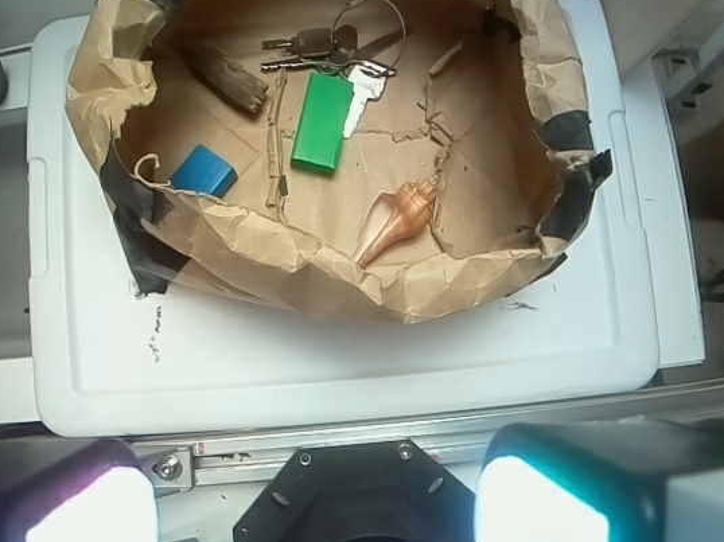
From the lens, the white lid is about 29cm away.
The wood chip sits 29cm from the camera.
